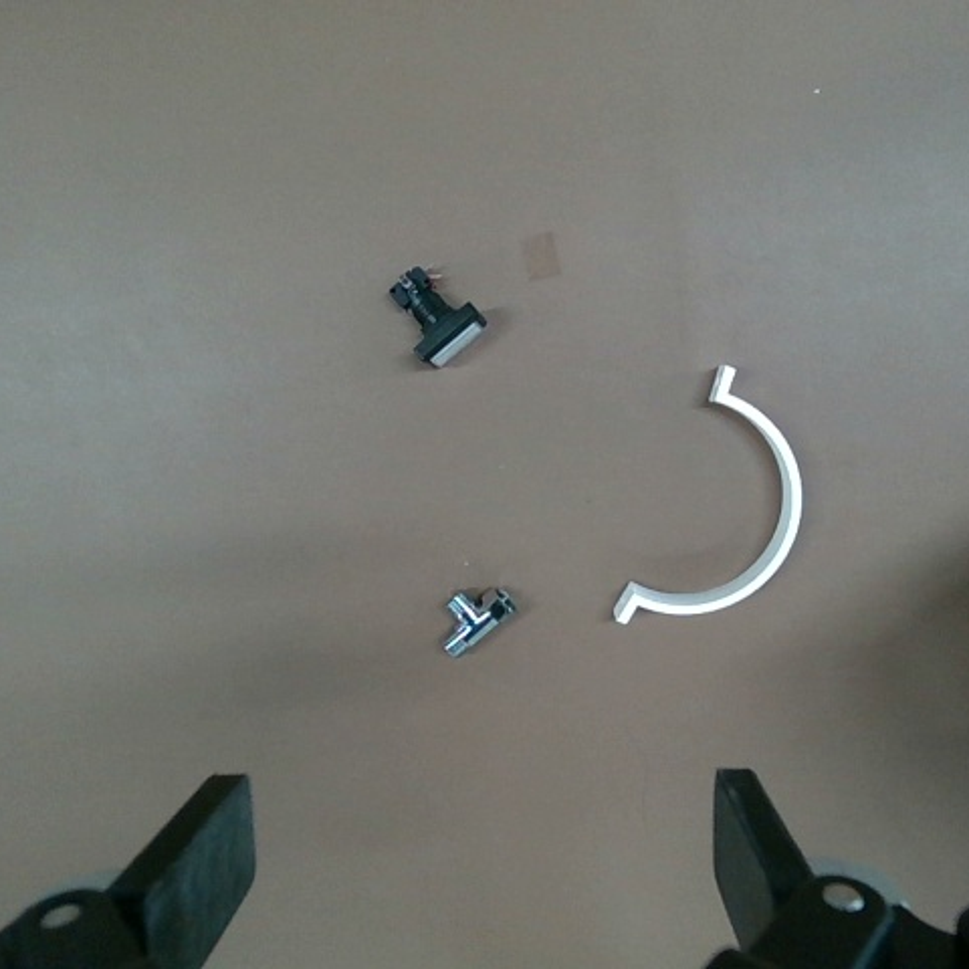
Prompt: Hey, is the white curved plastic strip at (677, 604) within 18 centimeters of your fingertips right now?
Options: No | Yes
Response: No

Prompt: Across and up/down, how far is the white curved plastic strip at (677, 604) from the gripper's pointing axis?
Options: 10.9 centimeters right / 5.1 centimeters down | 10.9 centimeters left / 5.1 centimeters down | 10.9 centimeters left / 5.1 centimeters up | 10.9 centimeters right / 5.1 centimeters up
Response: 10.9 centimeters right / 5.1 centimeters down

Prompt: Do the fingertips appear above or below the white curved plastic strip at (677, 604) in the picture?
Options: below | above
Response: below

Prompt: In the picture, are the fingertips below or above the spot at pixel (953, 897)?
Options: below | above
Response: above

